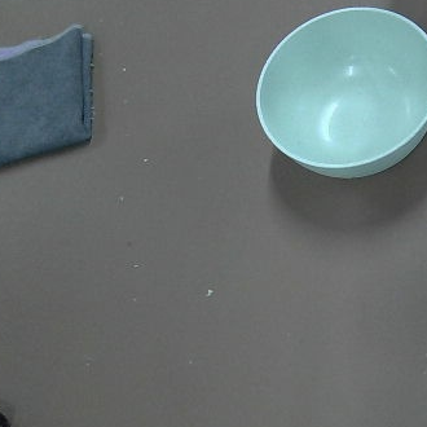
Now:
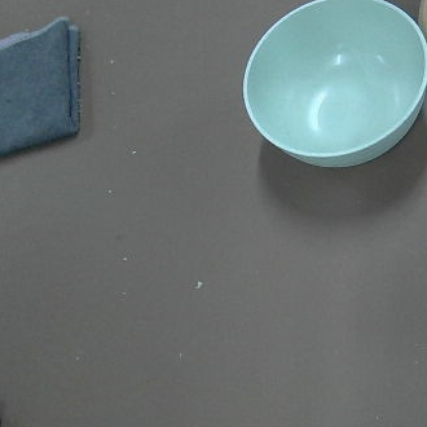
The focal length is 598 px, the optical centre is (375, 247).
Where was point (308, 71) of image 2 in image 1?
[320, 82]
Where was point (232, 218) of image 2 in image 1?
[242, 226]
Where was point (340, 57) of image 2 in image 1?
[352, 69]
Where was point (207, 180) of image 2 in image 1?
[218, 188]
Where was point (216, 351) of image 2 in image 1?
[226, 359]
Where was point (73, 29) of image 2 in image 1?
[86, 36]
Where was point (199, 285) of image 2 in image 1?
[210, 292]
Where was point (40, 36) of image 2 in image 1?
[54, 44]
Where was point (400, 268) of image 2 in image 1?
[409, 278]
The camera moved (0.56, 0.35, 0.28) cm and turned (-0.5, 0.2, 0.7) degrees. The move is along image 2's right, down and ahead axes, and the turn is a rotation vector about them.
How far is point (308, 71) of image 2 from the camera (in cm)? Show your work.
In image 1: (320, 82)
Lens distortion: small
Corrected for the turn = (320, 82) rotated by (0.5, -0.2, -0.7) degrees = (316, 77)
Shift in x = 316 - 308 = 8 px, too small to triangulate
Depth by eye ≈ 46.5 cm
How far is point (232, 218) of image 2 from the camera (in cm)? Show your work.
In image 1: (242, 226)
Lens distortion: small
Corrected for the turn = (242, 226) rotated by (0.5, -0.2, -0.7) degrees = (239, 222)
Shift in x = 239 - 232 = 7 px, too small to triangulate
Depth by eye ≈ 46.1 cm
